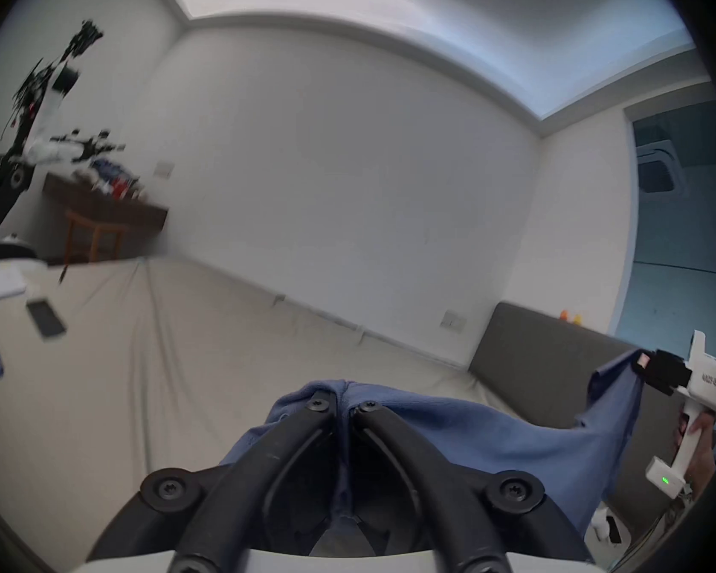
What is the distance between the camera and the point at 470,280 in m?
1.435

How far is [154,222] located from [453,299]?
196.0 centimetres

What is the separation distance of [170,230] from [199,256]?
0.306 m

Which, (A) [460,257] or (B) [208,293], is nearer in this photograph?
(B) [208,293]

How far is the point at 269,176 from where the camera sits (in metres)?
1.264

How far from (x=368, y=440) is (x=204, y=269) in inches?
55.80

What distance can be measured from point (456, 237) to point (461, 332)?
60.4 cm

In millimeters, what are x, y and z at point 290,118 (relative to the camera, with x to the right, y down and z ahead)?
(-401, -1036, 1220)

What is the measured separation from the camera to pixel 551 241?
115.2cm

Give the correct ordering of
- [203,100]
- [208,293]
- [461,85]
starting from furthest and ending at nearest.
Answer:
1. [461,85]
2. [203,100]
3. [208,293]

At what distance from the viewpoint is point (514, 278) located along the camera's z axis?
4.648 ft

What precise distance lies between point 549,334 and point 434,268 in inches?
29.56

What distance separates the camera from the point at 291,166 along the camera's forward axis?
1.268 meters

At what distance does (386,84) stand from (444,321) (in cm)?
159.2

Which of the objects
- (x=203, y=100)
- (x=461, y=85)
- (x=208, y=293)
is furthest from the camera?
(x=461, y=85)

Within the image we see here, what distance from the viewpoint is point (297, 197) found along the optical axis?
129.6 cm

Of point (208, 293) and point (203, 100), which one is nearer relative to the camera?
point (208, 293)

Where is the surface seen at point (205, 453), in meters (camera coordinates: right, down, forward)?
(-0.241, 0.274, 0.278)

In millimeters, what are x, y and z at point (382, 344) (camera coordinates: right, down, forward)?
(141, 323, 1336)

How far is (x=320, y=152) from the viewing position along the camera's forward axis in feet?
4.167

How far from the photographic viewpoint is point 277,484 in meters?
0.048

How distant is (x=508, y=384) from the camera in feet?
3.508
